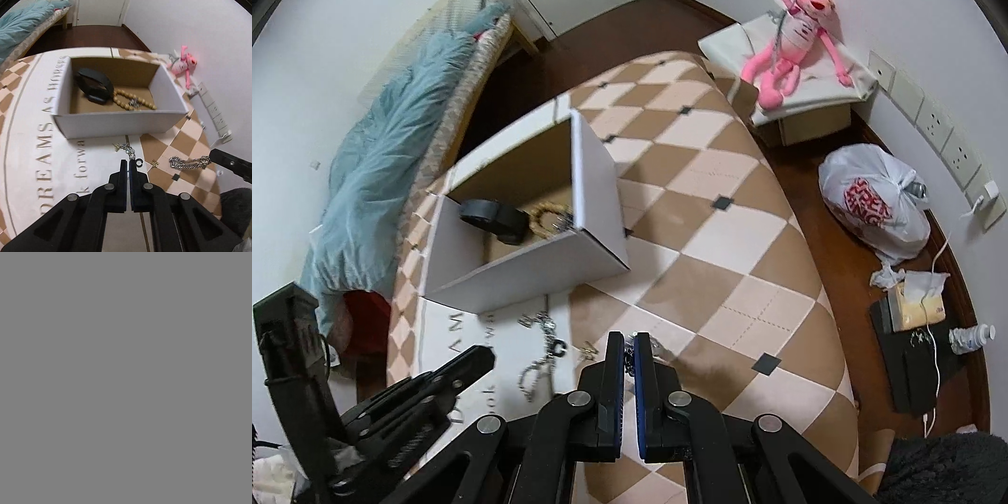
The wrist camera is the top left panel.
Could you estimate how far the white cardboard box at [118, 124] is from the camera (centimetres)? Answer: Roughly 15.4 centimetres
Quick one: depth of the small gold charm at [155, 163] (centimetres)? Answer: Roughly 18.4 centimetres
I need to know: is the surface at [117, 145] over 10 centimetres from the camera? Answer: Yes
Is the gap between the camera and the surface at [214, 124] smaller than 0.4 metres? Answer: No
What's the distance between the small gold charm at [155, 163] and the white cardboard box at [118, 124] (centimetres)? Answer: Roughly 9.1 centimetres
